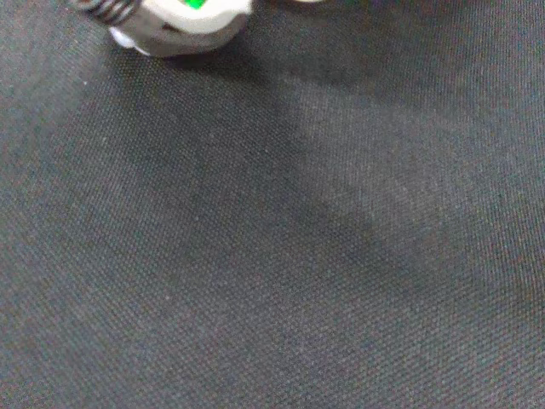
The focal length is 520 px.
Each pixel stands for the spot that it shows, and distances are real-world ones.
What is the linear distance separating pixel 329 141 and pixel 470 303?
0.141 ft

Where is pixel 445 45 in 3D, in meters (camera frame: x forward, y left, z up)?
(0.127, -0.041, 0.039)

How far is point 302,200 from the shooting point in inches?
4.10

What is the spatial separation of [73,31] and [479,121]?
9.5 cm

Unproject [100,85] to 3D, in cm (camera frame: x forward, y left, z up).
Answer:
(11.6, 3.9, 2.6)

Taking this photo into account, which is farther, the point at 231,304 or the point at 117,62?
the point at 117,62

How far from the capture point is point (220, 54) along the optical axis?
0.122 m

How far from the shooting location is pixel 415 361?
0.090 meters

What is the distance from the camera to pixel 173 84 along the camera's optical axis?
0.117 meters

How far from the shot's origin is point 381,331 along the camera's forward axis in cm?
9.2

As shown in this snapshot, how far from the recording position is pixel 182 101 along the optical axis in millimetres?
115

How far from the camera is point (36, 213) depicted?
0.327 ft

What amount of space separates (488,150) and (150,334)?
7.9 centimetres

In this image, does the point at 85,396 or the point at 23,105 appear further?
the point at 23,105

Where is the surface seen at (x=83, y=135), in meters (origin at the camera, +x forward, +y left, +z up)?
(0.109, 0.040, 0.015)

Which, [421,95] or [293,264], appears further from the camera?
[421,95]

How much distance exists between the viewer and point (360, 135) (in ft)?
0.370

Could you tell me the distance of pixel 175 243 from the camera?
9.8 cm

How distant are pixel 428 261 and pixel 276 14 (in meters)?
0.071

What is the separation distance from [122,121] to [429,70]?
2.80 inches

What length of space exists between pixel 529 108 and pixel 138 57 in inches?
3.53
